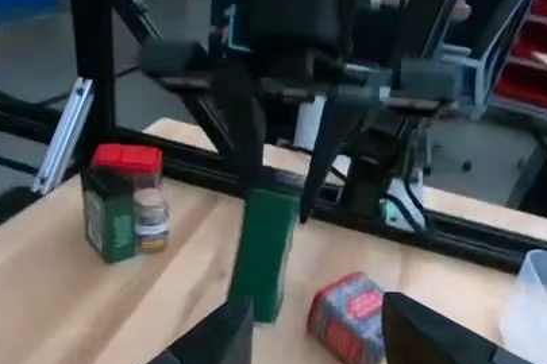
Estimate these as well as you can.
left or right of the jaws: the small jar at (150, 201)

left

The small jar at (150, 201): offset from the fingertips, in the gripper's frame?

left 0.133 m, down 0.064 m, forward 0.322 m

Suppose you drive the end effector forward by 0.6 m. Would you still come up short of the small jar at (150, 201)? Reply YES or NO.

NO

